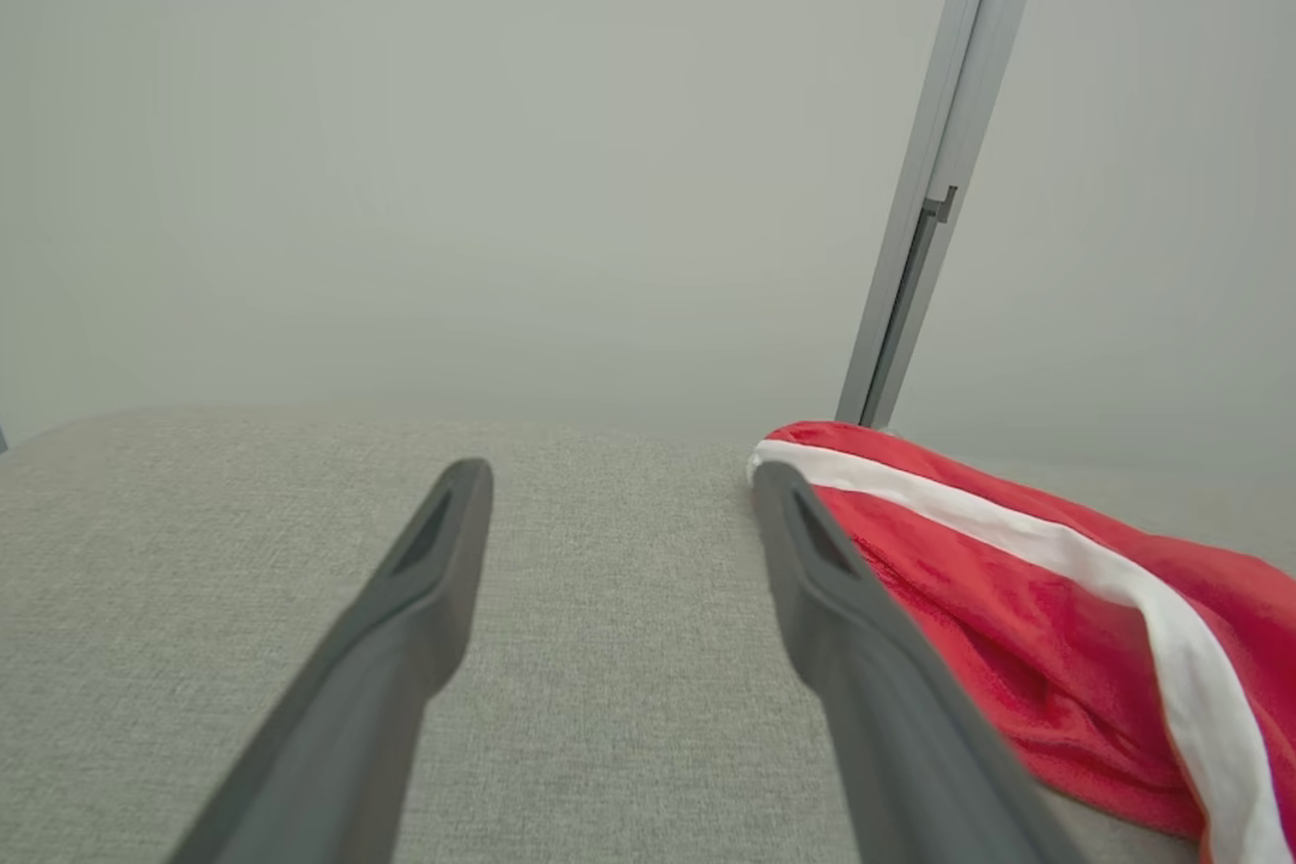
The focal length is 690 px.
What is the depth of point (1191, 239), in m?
0.659
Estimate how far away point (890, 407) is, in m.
0.757
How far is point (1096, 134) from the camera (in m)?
0.615
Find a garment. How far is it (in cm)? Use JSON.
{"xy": [1186, 691], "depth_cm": 21.0}
